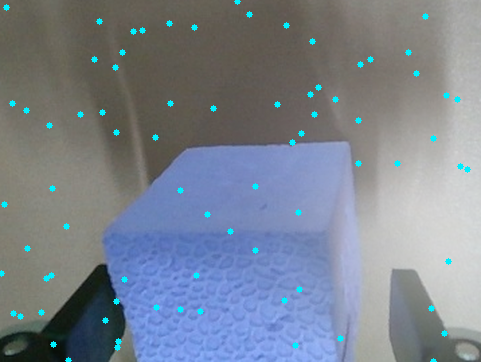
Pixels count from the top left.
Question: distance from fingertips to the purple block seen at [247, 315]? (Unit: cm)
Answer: about 4.2cm

